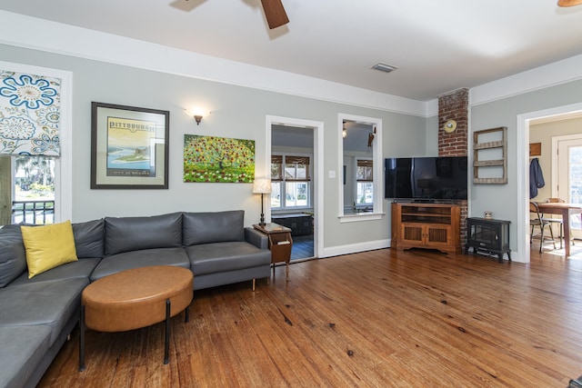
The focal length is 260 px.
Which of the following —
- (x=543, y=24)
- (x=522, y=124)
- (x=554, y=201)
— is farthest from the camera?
(x=554, y=201)

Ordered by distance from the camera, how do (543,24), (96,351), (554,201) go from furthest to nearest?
(554,201)
(543,24)
(96,351)

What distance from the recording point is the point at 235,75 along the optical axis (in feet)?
12.1

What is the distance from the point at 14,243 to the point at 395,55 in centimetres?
444

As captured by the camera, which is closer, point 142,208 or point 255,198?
point 142,208

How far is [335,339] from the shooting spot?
2.04m

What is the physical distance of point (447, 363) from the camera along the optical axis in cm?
177

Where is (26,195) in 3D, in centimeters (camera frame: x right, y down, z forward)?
(-279, 2, 277)

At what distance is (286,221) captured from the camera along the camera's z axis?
6.03 metres

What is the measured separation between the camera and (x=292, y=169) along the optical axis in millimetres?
7309

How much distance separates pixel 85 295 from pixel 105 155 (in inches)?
73.5

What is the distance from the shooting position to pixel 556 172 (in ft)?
18.5

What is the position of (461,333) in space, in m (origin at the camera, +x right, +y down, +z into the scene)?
(1.38, 1.13, 2.12)

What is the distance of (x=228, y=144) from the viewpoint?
3629mm

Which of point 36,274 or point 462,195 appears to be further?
point 462,195

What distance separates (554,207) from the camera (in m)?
4.61

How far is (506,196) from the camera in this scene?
4266 millimetres

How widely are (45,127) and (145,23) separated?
1.54 m

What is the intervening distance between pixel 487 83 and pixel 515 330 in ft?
13.2

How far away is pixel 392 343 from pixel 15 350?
2228 mm

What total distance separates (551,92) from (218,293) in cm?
529

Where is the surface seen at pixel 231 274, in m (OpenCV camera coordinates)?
(-0.63, 0.85, 2.76)
